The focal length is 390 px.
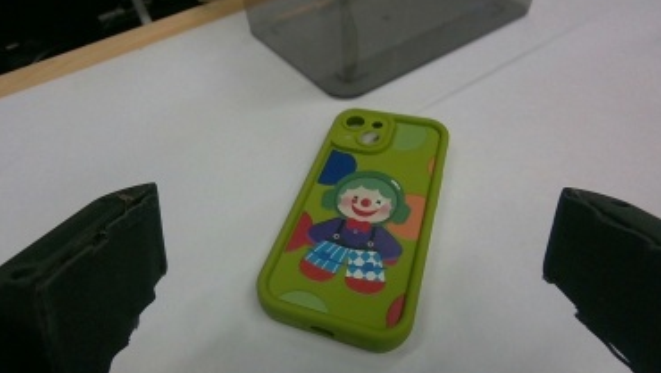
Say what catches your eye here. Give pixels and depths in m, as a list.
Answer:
- bin (395, 25): 0.273 m

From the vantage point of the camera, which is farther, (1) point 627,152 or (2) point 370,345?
(1) point 627,152

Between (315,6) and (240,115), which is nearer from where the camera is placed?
(315,6)

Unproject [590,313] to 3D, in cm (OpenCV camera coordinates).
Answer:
(5.1, 2.5, 7.8)

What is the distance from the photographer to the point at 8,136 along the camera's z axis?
0.974ft

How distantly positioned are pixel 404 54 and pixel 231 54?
0.526 feet

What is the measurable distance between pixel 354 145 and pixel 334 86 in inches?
2.74

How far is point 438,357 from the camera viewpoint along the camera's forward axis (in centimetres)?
17.0

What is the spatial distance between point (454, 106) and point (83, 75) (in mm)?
328

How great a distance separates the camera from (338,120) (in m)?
0.261

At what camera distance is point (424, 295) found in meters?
0.190

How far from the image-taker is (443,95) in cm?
29.1

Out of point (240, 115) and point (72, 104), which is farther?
point (72, 104)

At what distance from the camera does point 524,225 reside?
0.212m

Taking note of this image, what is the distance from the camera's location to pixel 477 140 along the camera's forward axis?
10.14 inches

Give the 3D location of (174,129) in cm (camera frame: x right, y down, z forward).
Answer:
(-11.8, -4.3, 28.8)

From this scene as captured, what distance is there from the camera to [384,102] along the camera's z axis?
0.952ft

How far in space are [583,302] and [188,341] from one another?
0.164 metres
